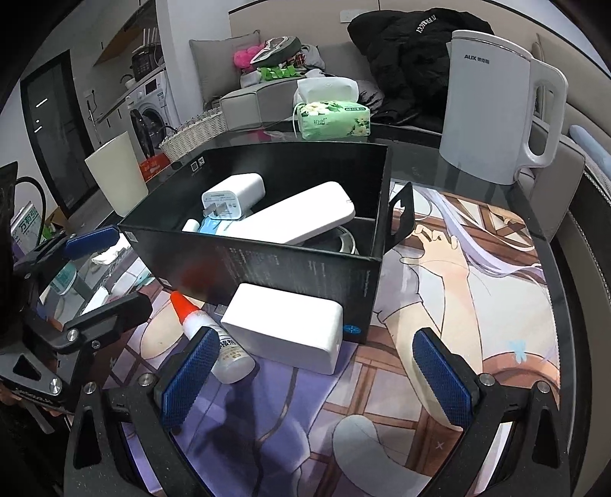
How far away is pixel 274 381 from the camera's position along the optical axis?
0.400ft

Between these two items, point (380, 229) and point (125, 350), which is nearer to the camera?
point (380, 229)

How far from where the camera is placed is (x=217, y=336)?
0.351 ft

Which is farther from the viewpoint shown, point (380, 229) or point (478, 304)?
point (478, 304)

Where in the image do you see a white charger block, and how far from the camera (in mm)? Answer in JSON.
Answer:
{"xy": [284, 330], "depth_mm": 96}

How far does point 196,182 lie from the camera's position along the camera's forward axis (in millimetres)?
192

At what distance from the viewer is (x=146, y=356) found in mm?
133

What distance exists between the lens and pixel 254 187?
0.628 feet

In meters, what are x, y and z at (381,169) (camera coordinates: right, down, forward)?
(0.050, -0.073, 0.164)

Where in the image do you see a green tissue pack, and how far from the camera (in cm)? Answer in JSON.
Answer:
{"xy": [334, 119], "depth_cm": 33.4}

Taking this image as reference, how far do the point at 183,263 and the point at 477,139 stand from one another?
0.372 metres

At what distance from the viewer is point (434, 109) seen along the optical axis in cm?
62.8

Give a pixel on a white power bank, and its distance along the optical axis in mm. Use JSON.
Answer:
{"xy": [298, 218], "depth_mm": 149}

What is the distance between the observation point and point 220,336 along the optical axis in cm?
12.2

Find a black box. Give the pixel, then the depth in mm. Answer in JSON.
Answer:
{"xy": [267, 263], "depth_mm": 98}

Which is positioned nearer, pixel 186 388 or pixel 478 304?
pixel 186 388

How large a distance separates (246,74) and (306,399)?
1.476 metres

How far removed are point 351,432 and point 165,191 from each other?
0.217 meters

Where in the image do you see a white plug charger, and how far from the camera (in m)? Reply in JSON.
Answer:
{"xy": [232, 195], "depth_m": 0.173}

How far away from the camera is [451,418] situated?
62mm

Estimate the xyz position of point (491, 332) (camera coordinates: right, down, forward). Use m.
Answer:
(0.120, 0.046, 0.123)

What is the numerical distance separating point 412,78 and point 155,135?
1.518 m

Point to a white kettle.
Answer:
(497, 107)
